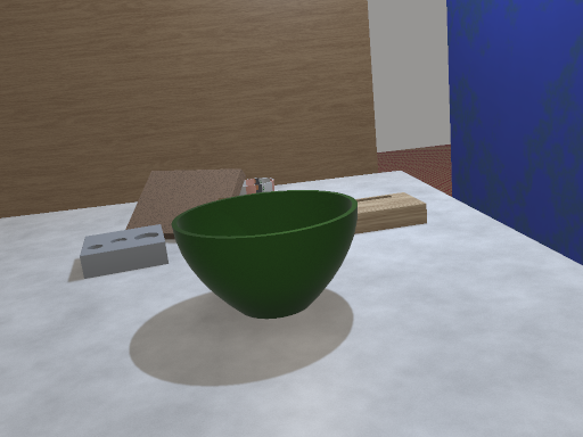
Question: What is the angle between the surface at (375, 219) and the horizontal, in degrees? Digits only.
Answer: 90

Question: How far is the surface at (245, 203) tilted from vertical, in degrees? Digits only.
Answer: 6

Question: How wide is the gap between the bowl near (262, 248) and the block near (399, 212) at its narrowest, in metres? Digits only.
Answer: 0.149

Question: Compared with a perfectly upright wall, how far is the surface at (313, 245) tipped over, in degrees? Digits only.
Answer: 12

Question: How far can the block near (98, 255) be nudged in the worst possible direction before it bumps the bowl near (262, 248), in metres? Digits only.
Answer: 0.131

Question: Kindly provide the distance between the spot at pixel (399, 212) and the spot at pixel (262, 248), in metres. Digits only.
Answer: 0.344

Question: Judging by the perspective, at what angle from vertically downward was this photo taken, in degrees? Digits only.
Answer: 76

